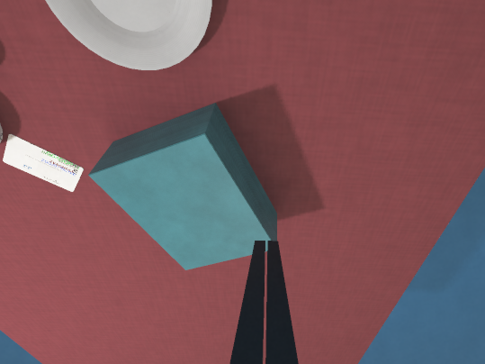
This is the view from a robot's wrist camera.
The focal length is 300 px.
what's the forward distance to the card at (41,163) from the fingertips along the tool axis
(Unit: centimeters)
About 26.0 cm
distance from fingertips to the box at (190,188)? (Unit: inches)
About 9.7 in
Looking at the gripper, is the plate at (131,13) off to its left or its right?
Left
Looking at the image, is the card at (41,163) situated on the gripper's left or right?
Left
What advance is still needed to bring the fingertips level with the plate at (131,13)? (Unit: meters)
About 0.247 m
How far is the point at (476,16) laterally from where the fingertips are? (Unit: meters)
0.190 m right
